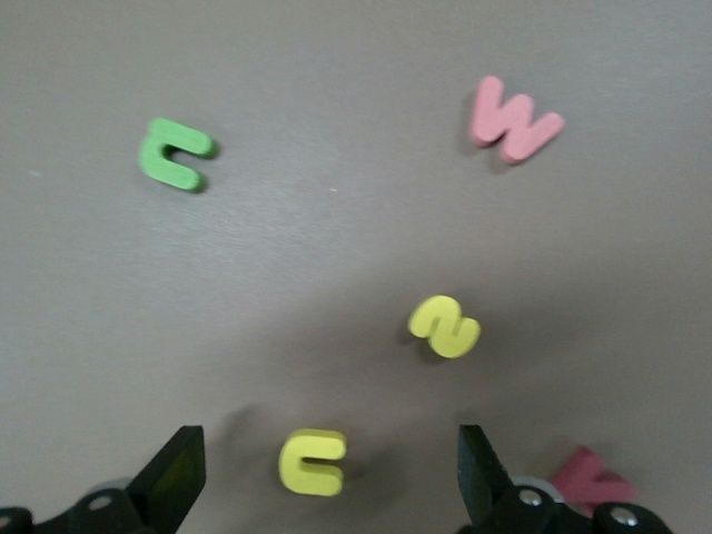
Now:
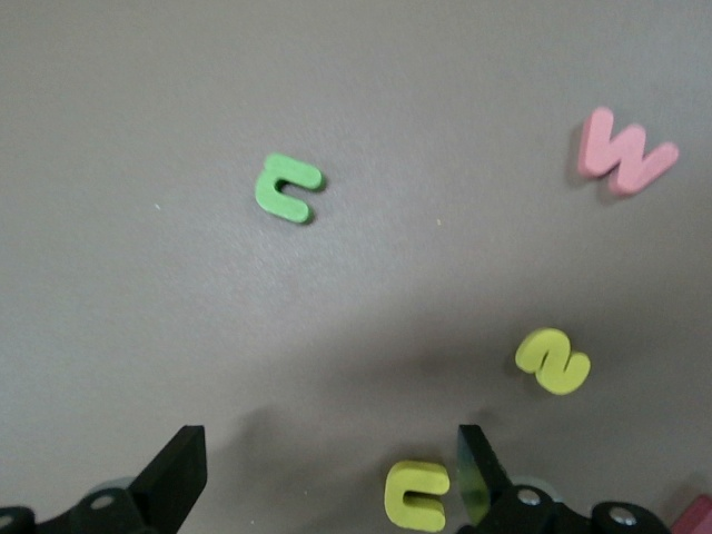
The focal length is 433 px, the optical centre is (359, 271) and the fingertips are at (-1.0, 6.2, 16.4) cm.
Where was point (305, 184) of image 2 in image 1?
[193, 150]
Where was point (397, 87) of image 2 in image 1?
[291, 51]
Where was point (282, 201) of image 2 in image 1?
[168, 168]
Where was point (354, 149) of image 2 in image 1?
[247, 115]
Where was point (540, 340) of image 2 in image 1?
[431, 307]
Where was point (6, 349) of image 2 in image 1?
out of view
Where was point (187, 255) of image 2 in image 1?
[71, 225]
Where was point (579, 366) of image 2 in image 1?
[469, 330]
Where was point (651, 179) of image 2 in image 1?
[537, 147]
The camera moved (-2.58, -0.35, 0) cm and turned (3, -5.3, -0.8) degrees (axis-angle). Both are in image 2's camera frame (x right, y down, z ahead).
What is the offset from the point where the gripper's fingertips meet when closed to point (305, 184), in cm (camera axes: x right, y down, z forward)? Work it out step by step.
In image 1: (193, 150)
Lens distortion: small
Without the rotation = (193, 150) rotated by (-3, 5.3, 0.8) degrees = (241, 175)
Disparity in x = 241 − 305 = -64 px
Pixels from centre = 241 − 359 = -118 px
Depth = (focal length × move right − pixels from centre × move ahead) ÷ disparity = (433 × (-2.58) − (-118) × 0) ÷ (-64) = (-1117.14 − 0) ÷ (-64) = -1117.14 ÷ (-64) = 17.5 cm
Right of the camera = (x − centre x) × depth ÷ focal length = (305 − 359) × 17.5 ÷ 433 = -2.2 cm
Down from the camera = (y − centre y) × depth ÷ focal length = (184 − 271) × 17.5 ÷ 433 = -3.5 cm
Offset = (right, down, depth) − fingertips = (-2.2, -3.5, 17.5) − (-1.0, 6.2, 16.4) = (-1.2, -9.7, 1.1) cm
Would the fingertips close on that exact spot? no
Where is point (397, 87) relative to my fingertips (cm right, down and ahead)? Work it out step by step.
In image 1: (291, 51)
Lens distortion: small
Without the rotation = (291, 51) rotated by (-3, 5.3, 0.8) degrees = (336, 80)
Disparity in x = 336 − 397 = -61 px
Pixels from centre = 336 − 359 = -23 px
Depth = (focal length × move right − pixels from centre × move ahead) ÷ disparity = (433 × (-2.58) − (-23) × 0) ÷ (-61) = (-1117.14 − 0) ÷ (-61) = -1117.14 ÷ (-61) = 18.3 cm
Right of the camera = (x − centre x) × depth ÷ focal length = (397 − 359) × 18.3 ÷ 433 = 1.6 cm
Down from the camera = (y − centre y) × depth ÷ focal length = (87 − 271) × 18.3 ÷ 433 = -7.8 cm
Offset = (right, down, depth) − fingertips = (1.6, -7.8, 18.3) − (-1.0, 6.2, 16.4) = (2.6, -14.0, 1.9) cm
Would the fingertips close on that exact spot? no
